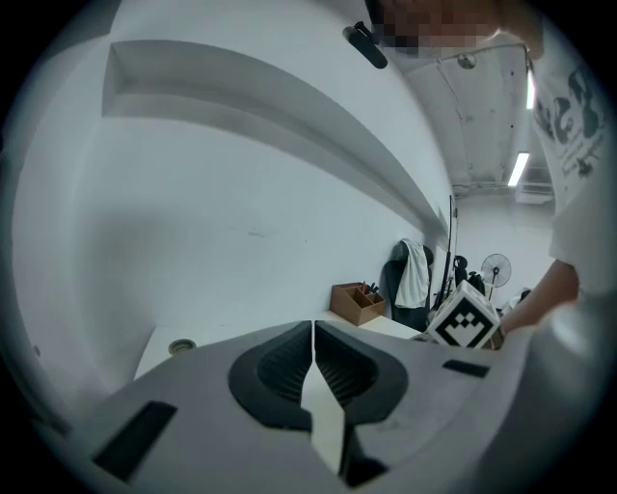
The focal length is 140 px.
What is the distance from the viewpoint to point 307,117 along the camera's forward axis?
428 mm

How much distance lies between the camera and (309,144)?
1.606 feet

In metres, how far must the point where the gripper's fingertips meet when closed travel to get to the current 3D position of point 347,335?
0.035

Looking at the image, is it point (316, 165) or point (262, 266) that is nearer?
point (262, 266)

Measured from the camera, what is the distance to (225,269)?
0.372m

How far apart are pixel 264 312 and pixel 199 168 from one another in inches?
18.63

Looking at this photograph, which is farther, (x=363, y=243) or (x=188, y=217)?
(x=363, y=243)

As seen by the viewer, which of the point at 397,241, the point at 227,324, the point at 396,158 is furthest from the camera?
the point at 397,241

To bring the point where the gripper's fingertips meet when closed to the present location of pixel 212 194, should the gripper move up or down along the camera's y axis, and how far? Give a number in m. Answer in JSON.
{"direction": "up", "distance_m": 0.193}

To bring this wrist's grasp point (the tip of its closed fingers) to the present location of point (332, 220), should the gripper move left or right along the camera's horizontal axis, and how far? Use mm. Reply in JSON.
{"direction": "right", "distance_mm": 83}

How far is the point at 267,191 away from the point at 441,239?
3.034 m

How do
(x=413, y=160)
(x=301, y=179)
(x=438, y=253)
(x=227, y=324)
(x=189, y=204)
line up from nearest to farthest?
(x=189, y=204) < (x=227, y=324) < (x=301, y=179) < (x=413, y=160) < (x=438, y=253)

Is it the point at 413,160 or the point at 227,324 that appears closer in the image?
the point at 227,324

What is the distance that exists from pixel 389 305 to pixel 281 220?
3.093 feet

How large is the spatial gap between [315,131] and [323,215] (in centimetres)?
34.9

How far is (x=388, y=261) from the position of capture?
886mm

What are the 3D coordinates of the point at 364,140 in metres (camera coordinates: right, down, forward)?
(0.229, -0.442, 0.505)

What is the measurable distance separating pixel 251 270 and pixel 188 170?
33.3 cm

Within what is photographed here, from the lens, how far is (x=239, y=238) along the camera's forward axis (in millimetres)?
389

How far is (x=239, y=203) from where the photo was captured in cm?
38.0

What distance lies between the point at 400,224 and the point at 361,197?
20.48 inches

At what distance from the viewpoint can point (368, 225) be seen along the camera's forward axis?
0.732 metres

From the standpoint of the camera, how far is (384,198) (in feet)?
2.659

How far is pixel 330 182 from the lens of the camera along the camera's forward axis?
559mm

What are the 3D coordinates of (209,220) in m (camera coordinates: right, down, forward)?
(-0.266, -0.069, 0.339)

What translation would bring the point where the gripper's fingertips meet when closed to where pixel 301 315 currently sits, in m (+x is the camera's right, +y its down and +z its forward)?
(-0.041, 0.214, 0.425)

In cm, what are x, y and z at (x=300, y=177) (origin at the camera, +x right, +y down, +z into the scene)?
(-3.3, -24.5, 48.1)
